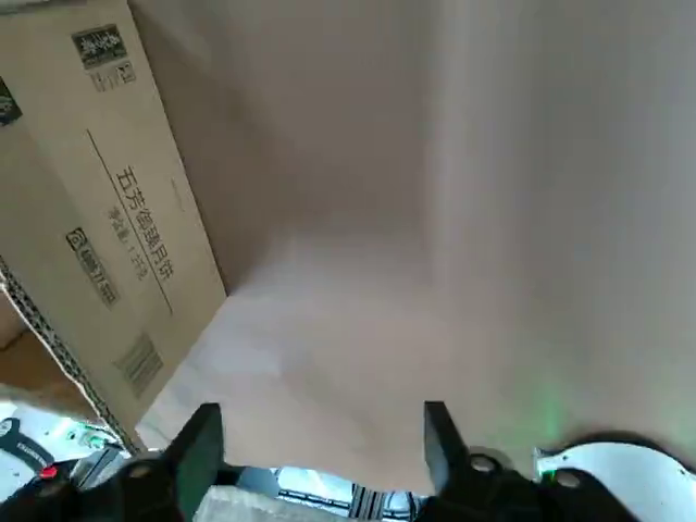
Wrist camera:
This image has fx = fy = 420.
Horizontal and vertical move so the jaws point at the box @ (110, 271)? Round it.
8 inches to the left / 1 inch up.
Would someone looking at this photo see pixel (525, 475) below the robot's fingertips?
Yes.
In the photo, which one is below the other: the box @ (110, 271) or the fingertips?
In the photo, the fingertips are below the box @ (110, 271).
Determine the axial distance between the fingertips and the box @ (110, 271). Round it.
Approx. 8 inches.
